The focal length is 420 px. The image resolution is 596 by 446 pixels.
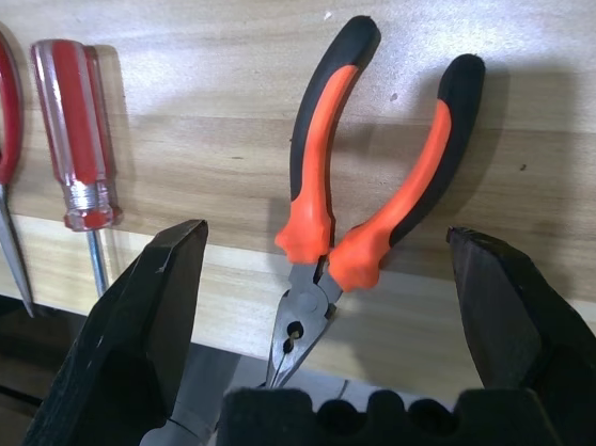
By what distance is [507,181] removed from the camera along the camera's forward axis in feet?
0.496

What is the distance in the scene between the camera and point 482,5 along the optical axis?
0.137m

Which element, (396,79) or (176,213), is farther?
(176,213)

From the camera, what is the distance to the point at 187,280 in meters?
0.106

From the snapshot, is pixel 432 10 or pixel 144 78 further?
pixel 144 78

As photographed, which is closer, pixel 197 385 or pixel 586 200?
pixel 586 200

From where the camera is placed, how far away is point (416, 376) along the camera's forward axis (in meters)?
0.182

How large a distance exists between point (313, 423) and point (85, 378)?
37 millimetres

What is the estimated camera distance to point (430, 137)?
13.7cm

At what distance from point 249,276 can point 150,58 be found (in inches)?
4.29

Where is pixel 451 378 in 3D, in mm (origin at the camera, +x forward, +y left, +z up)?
(176, -63, -64)

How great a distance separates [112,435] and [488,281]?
8.7 cm

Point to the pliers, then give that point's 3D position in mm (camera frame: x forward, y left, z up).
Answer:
(398, 209), at (146, -35, 4)

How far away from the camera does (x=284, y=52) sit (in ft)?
0.543

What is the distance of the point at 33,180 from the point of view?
23.3 cm

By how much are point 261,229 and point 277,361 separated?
57mm

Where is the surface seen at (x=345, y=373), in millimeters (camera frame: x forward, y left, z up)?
(194, -22, -69)

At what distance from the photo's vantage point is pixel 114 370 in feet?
0.241
